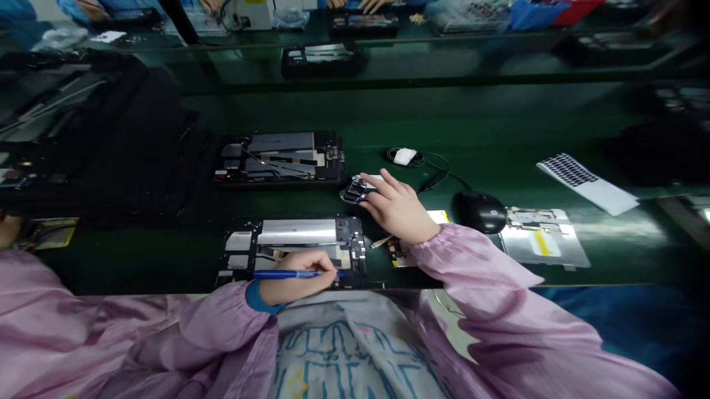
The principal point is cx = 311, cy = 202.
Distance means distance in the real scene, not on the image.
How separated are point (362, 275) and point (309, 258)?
0.116m

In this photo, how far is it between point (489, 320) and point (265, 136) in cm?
52.7

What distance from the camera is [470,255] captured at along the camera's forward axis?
0.219 m

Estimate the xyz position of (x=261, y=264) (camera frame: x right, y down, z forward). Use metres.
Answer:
(-0.084, 0.137, 0.300)

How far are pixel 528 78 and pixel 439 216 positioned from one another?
1.695 m

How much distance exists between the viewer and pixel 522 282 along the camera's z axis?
0.697ft

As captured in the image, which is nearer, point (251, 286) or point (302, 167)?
point (251, 286)

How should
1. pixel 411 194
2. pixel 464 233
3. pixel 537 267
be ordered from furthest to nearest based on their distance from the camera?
pixel 537 267 > pixel 411 194 > pixel 464 233

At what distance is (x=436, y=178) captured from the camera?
0.384m

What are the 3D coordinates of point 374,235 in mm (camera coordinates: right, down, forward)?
(124, 88, 355)

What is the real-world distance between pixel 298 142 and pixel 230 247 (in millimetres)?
297

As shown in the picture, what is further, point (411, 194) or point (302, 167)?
point (302, 167)

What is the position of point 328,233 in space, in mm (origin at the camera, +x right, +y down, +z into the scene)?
(30, 73, 318)

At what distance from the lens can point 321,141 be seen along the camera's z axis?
14.35 inches

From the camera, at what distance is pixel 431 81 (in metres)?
1.097

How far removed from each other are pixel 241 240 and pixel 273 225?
0.065 m

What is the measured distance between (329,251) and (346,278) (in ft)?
0.197

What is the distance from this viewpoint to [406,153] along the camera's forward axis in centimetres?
39.0

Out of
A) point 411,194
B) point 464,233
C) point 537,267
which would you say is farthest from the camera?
point 537,267

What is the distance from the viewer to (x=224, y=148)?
376mm

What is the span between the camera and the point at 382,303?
0.342m

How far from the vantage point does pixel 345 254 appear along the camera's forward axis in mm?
302

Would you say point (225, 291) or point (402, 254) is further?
point (402, 254)
